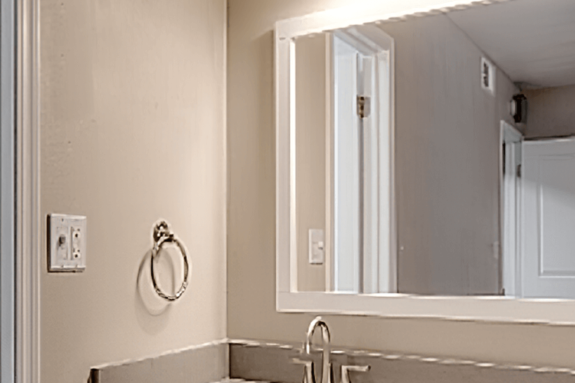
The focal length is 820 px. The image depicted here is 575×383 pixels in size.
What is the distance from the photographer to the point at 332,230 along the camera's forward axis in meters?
2.16

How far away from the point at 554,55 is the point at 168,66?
0.89 metres

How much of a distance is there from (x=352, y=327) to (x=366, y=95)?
592 mm

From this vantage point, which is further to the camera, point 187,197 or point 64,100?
point 187,197

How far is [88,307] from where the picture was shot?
5.79ft

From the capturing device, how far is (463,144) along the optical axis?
2029mm

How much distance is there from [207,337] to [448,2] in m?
1.03

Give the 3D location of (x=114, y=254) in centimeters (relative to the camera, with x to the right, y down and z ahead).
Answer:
(-40, 14, 185)

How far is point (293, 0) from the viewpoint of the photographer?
224 cm

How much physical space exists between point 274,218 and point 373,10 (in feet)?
1.92

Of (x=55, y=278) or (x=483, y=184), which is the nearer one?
(x=55, y=278)

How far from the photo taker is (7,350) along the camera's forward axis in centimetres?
158

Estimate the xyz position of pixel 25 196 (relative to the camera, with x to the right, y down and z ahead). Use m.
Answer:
(-0.53, 0.01, 1.61)

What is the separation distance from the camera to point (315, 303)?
84.6 inches

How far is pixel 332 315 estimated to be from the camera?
2130 mm

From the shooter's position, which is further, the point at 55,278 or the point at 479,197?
the point at 479,197

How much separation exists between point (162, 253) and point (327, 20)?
73 cm

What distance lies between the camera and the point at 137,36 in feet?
6.47

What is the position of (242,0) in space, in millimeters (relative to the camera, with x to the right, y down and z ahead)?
(-132, -525, 2318)

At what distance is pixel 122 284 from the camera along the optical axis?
1872 mm

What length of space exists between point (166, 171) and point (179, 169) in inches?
2.4
